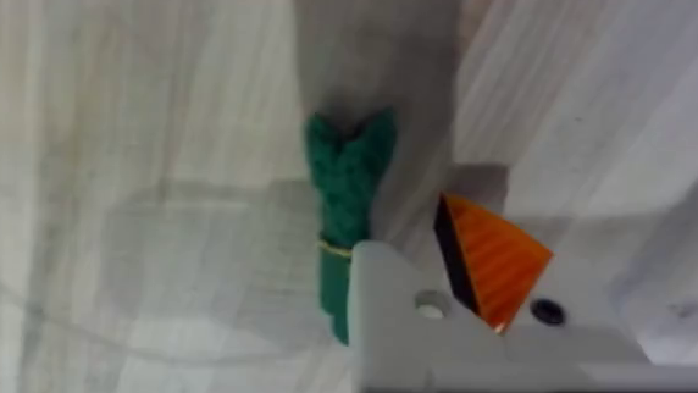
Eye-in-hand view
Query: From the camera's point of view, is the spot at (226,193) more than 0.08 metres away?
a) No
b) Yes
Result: b
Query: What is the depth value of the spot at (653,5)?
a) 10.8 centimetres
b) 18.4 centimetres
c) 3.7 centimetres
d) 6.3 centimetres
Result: b
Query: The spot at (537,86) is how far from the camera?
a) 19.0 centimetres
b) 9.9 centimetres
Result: a
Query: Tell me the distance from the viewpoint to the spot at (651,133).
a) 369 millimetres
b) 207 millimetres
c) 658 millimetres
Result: b
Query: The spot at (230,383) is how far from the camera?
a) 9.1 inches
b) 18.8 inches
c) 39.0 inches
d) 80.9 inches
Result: a
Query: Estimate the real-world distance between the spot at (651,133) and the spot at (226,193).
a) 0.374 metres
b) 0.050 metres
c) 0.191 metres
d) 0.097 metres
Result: c
